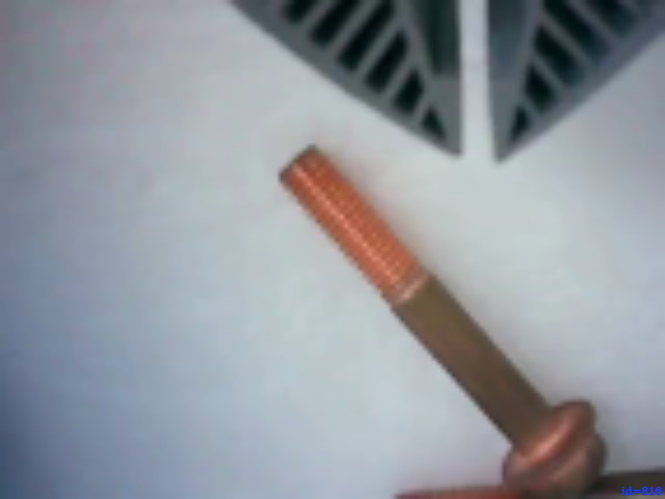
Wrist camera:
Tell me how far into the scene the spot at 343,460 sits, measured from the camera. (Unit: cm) Roughly 15.8 cm from the viewpoint.
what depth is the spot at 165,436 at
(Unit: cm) Looks like 15.2 cm.
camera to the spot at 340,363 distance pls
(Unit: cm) I'd say 16.8 cm.
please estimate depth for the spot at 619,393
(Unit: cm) The camera is 18.0 cm from the spot at 619,393.
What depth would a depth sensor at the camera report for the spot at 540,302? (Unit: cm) It's roughly 18.7 cm from the lens.
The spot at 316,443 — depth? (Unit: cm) 15.8 cm or so.
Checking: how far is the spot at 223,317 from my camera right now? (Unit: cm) Roughly 16.7 cm.
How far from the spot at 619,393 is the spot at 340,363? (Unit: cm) About 10.9 cm, straight-line.
